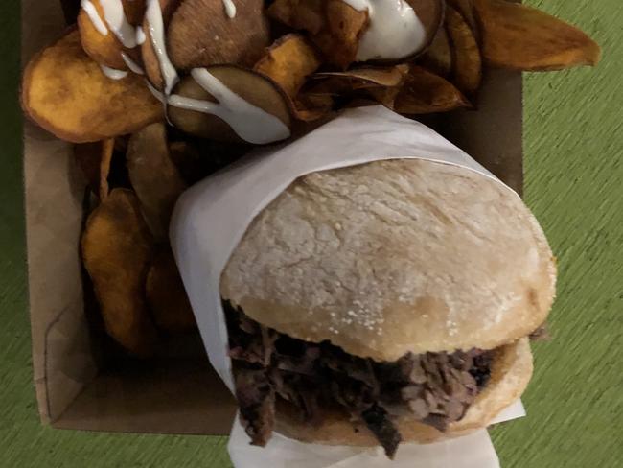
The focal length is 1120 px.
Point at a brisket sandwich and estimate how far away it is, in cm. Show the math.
Pixel: (384, 306)
Edge pixels: (232, 361), (548, 245)
Apparent size = √((548 − 232)² + (361 − 245)²) = 337 px
Physical size ≈ 10.8 cm
Distance = focal length × physical size / apparent size = 1120 × 10.8 / 337 = 35.9 cm
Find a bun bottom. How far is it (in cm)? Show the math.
Pixel: (417, 432)
Edge pixels: (279, 432), (528, 380)
Apparent size = √((528 − 279)² + (432 − 380)²) = 254 px
Physical size ≈ 8.5 cm
Distance = focal length × physical size / apparent size = 1120 × 8.5 / 254 = 37.5 cm
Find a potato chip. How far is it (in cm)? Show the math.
Pixel: (122, 269)
Edge pixels: (110, 193), (135, 354)
Apparent size = √((135 − 110)² + (354 − 193)²) = 163 px
Physical size ≈ 6.4 cm
Distance = focal length × physical size / apparent size = 1120 × 6.4 / 163 = 44.0 cm
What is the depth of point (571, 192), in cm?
51.4
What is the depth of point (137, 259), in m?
0.439
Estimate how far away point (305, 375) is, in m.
0.371
